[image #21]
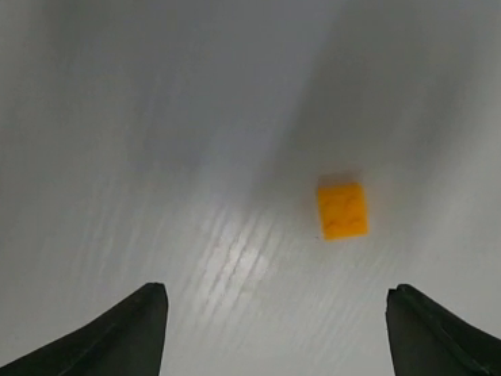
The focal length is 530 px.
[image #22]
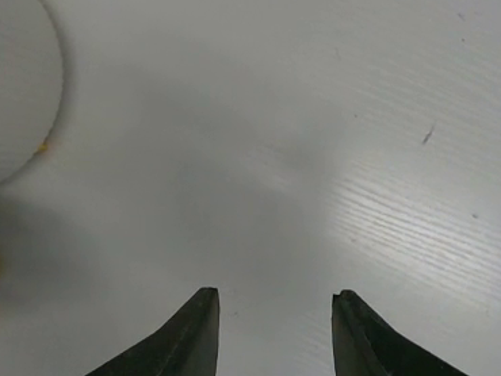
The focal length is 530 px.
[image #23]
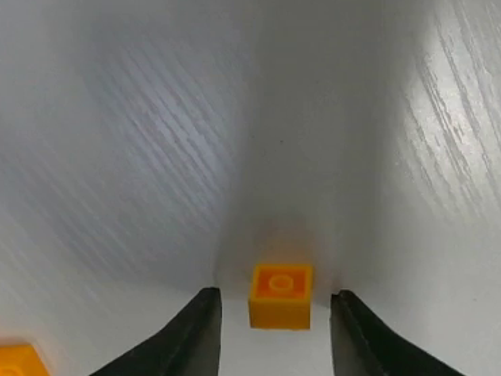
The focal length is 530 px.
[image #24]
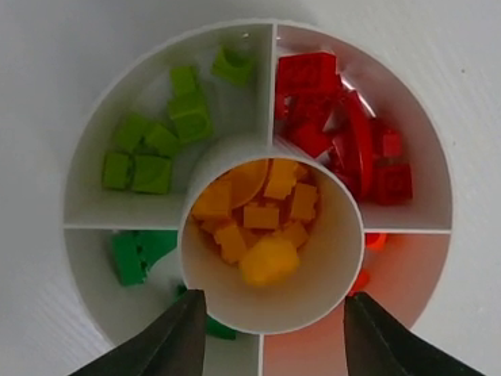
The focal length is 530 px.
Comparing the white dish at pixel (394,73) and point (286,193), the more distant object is point (286,193).
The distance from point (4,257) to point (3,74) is 3.7 inches.
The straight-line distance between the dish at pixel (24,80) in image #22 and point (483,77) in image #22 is 10.1 inches.
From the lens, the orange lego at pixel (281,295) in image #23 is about 5.3 inches away.
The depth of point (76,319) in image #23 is 6.5 inches.
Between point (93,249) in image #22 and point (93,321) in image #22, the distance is 1.9 inches.
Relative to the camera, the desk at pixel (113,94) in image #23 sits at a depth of 5.0 inches.
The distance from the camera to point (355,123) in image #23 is 4.9 inches.
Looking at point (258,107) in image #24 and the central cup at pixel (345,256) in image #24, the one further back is point (258,107) in image #24.
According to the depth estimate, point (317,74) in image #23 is 4.7 inches from the camera.
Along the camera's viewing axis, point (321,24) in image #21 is 6.7 inches out.
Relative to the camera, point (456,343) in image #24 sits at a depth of 12.4 inches.
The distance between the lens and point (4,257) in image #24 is 11.3 inches.
